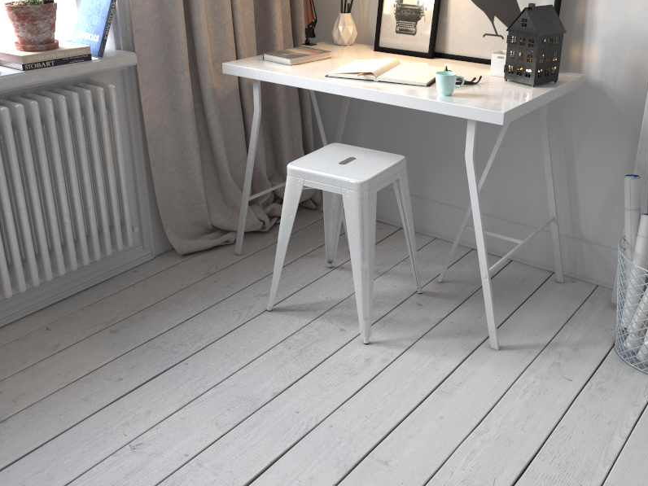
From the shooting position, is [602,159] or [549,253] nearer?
[602,159]

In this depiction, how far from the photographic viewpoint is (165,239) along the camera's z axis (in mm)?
2943

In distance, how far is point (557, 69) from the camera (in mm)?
2275

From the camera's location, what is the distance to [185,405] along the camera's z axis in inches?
81.2

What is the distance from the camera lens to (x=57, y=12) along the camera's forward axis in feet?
8.08

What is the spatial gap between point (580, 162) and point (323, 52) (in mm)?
1016

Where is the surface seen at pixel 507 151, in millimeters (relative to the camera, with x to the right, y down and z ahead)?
(704, -353, 2735)

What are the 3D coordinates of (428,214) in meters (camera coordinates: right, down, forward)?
(0.45, -0.12, 3.07)

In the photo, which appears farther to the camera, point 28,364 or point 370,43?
point 370,43

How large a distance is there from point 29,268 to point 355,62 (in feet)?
4.22

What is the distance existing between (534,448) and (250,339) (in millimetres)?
951

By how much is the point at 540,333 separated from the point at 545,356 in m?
0.14

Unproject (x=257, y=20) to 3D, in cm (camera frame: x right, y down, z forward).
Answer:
(-27, -91, 292)

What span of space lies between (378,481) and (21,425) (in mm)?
972

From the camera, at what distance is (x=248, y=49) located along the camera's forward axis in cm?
284

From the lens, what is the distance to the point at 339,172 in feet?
7.38

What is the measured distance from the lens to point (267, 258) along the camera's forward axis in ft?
9.52

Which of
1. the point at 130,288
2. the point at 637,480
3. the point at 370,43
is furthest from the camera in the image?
the point at 370,43

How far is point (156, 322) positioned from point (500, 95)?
1341mm

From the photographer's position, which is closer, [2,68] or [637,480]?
[637,480]

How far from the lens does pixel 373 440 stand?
192 cm

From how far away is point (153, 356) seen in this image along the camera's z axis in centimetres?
228

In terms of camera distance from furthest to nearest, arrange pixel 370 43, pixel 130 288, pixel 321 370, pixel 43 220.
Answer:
pixel 370 43
pixel 130 288
pixel 43 220
pixel 321 370
